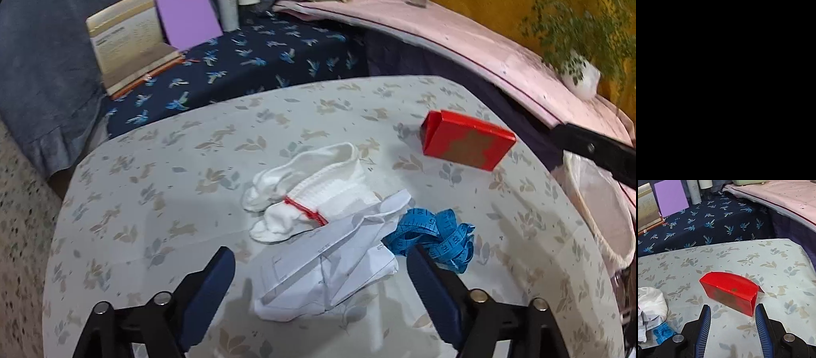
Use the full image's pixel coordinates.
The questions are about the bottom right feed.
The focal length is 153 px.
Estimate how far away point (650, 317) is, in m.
0.22
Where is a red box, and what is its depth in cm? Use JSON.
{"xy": [732, 293], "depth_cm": 20.8}
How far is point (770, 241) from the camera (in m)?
0.38
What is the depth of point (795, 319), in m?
0.21
